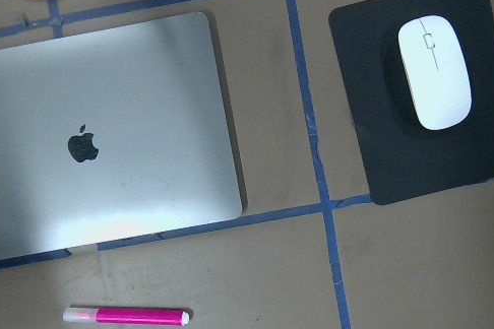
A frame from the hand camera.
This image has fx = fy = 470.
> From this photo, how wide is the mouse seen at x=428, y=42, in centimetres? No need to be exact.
6 cm
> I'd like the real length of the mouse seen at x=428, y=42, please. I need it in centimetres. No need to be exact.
11 cm
